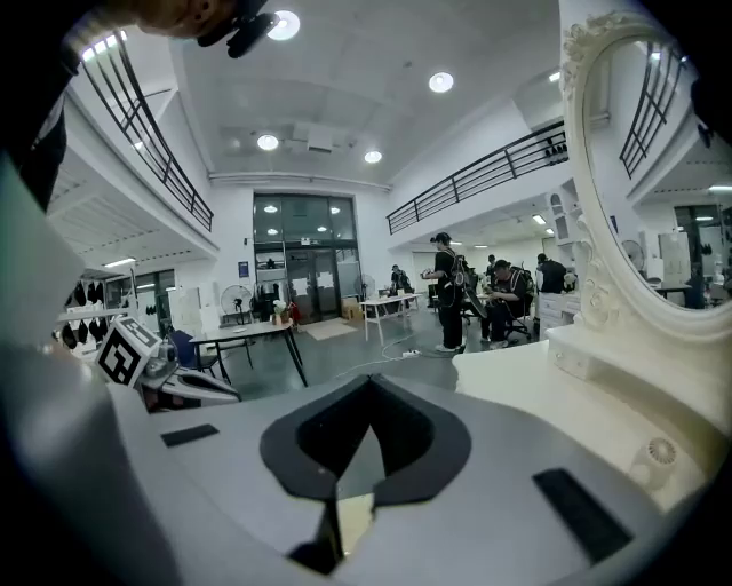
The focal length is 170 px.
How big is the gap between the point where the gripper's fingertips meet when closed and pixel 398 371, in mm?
2071

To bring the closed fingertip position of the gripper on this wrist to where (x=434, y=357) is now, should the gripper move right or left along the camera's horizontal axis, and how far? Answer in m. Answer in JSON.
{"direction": "right", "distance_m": 0.858}

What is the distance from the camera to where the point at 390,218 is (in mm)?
6506

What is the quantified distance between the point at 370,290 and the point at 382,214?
3.09 metres

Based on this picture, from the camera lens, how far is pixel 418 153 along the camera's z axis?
15.690 feet

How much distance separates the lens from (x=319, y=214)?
5.67m

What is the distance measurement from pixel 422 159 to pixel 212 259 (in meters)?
7.10

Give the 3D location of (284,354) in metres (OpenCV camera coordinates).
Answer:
(-1.530, 1.136, 2.803)

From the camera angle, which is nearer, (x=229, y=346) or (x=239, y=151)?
(x=229, y=346)

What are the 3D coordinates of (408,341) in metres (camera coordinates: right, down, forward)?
(0.671, 0.886, 2.893)

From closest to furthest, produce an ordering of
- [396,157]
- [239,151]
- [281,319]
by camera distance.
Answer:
1. [281,319]
2. [239,151]
3. [396,157]

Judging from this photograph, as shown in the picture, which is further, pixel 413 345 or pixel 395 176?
pixel 395 176

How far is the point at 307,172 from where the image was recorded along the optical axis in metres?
5.00

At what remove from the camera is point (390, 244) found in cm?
653.7

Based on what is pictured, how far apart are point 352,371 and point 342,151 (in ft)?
20.09

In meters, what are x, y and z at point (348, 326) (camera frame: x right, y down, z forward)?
(-0.568, 0.946, 4.437)

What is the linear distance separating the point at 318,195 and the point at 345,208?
1130mm

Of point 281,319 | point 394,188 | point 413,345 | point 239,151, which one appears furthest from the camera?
point 394,188

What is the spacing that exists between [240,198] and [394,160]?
529.6 centimetres

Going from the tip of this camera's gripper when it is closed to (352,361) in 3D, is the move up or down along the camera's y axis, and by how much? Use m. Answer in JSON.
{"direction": "down", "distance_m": 0.955}

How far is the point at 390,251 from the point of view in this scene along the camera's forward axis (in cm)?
662.1

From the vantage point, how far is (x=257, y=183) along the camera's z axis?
4.41 meters

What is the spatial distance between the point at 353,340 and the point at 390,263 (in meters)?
4.00

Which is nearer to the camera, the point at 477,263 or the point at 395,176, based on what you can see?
the point at 395,176

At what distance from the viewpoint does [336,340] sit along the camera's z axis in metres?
3.38

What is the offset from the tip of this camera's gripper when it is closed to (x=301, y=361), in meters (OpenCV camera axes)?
(-0.997, 0.979, 2.227)

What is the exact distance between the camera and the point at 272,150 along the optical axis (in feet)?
12.81
